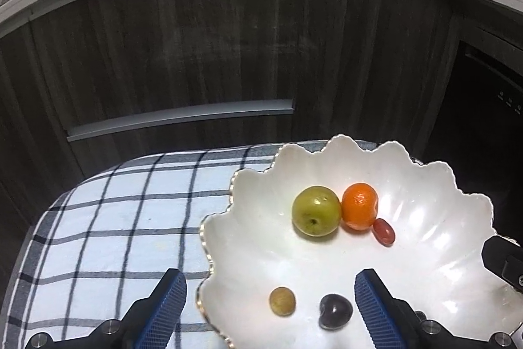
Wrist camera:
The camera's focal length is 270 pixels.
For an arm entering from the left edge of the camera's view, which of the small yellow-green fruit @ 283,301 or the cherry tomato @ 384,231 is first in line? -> the small yellow-green fruit
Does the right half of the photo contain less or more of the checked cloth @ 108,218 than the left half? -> less
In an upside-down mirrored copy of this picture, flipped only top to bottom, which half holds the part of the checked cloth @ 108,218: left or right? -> left
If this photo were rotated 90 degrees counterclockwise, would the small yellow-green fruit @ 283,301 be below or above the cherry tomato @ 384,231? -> below
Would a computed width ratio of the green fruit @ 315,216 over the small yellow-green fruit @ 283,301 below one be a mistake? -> yes
